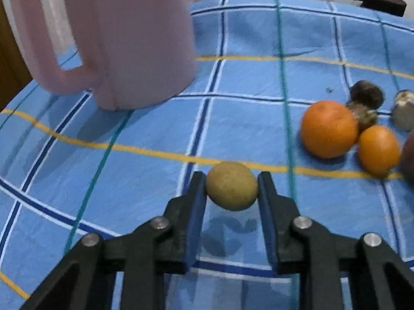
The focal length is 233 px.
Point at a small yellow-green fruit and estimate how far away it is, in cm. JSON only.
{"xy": [231, 185], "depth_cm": 10.5}
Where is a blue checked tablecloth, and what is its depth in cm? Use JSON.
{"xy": [162, 134], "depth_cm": 19.8}
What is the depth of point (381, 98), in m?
0.195
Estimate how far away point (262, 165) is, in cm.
17.1
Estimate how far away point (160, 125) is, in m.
0.206
